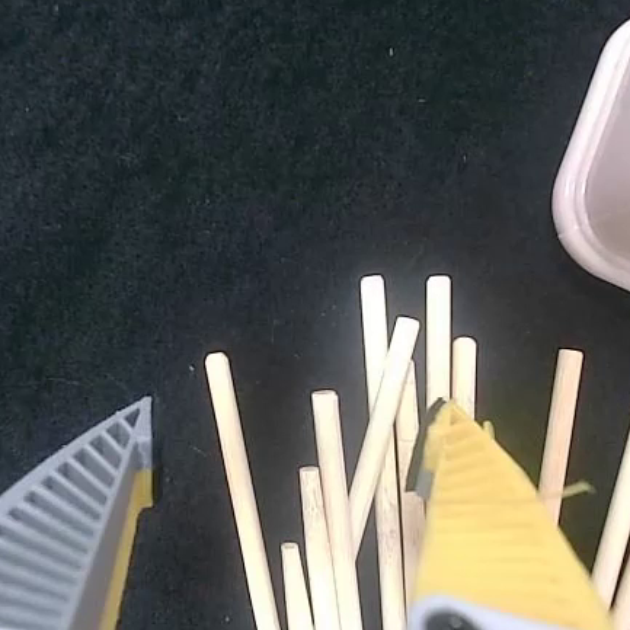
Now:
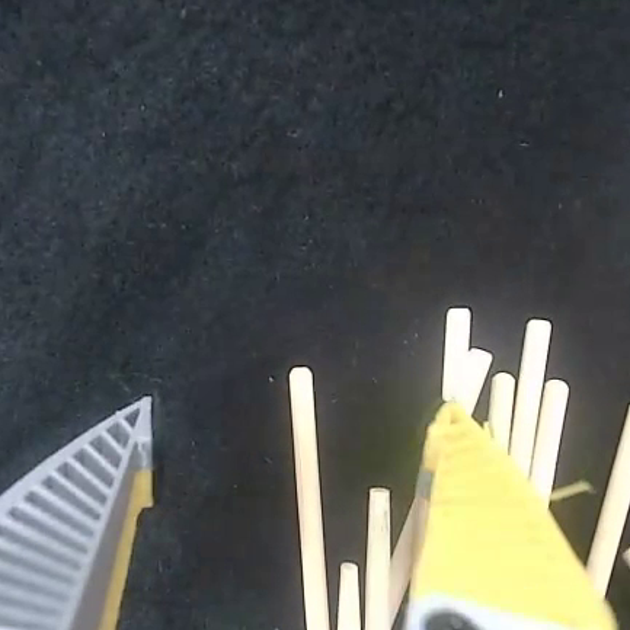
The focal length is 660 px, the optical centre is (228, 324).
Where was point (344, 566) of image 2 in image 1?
[284, 547]
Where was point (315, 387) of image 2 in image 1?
[232, 371]
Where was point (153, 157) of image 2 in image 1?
[43, 158]
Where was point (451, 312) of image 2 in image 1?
[364, 280]
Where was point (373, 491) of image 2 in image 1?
[302, 470]
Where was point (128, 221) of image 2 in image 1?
[26, 226]
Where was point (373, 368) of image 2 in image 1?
[292, 345]
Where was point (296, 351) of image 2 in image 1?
[210, 337]
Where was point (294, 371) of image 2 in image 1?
[210, 358]
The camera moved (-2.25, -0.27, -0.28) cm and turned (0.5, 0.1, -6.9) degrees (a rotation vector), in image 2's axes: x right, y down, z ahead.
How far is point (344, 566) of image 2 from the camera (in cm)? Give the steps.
Same point in image 1: (284, 547)
Lens distortion: small
Without the rotation = (284, 547) rotated by (-0.5, -0.1, 6.9) degrees = (255, 558)
Disparity in x = 255 - 344 = -89 px
Pixels from centre = 255 - 228 = 27 px
Depth = (focal length * move right - pixels from centre * move ahead) / disparity = (660 * (-2.25) - 27 * (-0.28)) / (-89) = (-1485 - (-7.56)) / (-89) = -1477.44 / (-89) = 16.6 cm
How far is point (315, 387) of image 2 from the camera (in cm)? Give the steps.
Same point in image 1: (232, 371)
Lens distortion: small
Without the rotation = (232, 371) rotated by (-0.5, -0.1, 6.9) degrees = (225, 377)
Disparity in x = 225 - 315 = -90 px
Pixels from centre = 225 - 228 = -3 px
Depth = (focal length * move right - pixels from centre * move ahead) / disparity = (660 * (-2.25) - (-3) * (-0.28)) / (-90) = (-1485 - 0.84) / (-90) = -1485.84 / (-90) = 16.5 cm
